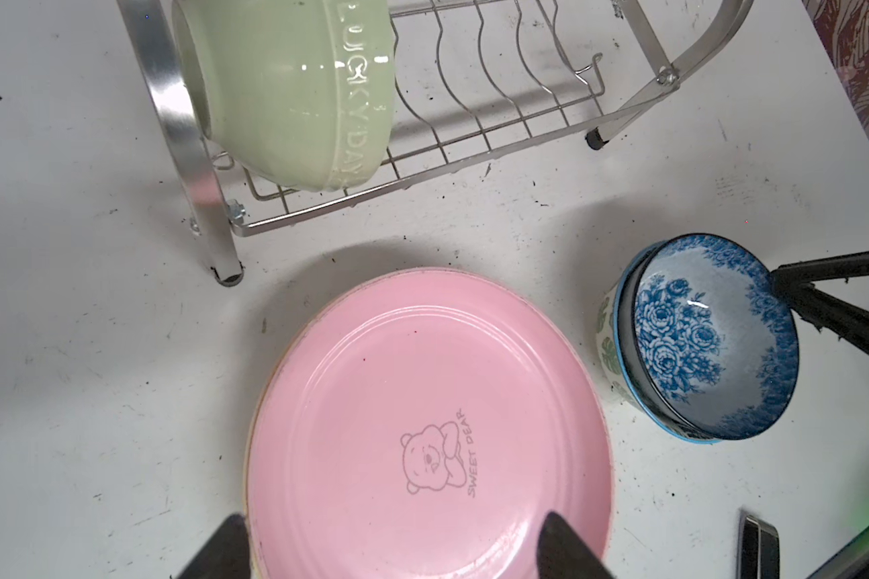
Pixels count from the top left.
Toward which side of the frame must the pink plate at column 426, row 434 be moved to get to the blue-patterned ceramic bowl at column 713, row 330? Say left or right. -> right
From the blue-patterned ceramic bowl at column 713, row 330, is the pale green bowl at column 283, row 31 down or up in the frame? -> up
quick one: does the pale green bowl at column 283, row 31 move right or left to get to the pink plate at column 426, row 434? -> right
